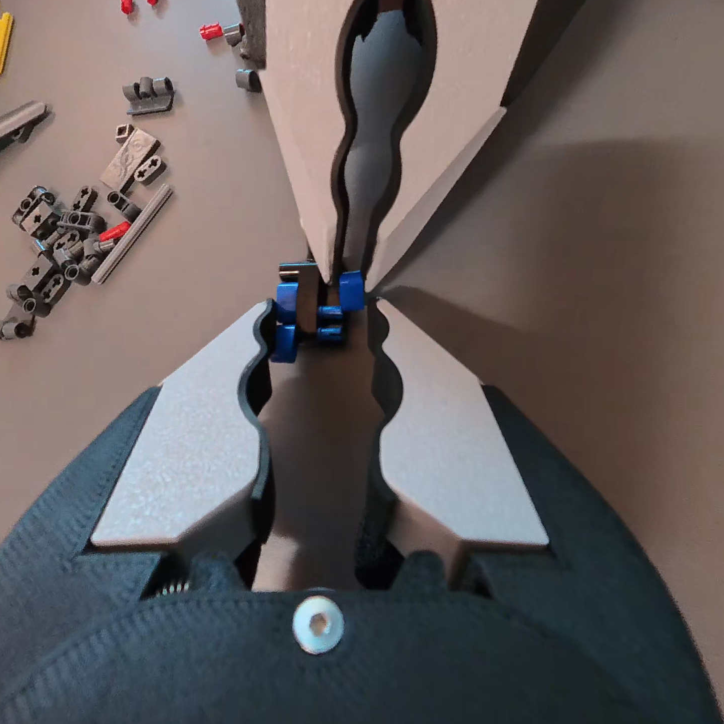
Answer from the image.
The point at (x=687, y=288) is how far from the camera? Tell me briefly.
It's roughly 14.1 cm from the lens.

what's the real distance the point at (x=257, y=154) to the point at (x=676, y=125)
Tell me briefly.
approx 15.8 cm

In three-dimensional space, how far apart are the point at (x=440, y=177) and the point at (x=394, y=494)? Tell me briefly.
It's about 8.5 cm.

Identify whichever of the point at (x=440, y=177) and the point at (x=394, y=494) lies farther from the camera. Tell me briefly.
I think the point at (x=440, y=177).

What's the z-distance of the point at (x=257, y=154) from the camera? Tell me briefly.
It's roughly 17.3 cm from the lens.

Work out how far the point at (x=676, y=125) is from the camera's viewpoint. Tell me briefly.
Maybe 14.9 cm.

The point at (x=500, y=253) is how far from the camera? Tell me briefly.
Approximately 15.1 cm.

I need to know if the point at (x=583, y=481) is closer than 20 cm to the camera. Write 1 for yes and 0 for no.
1

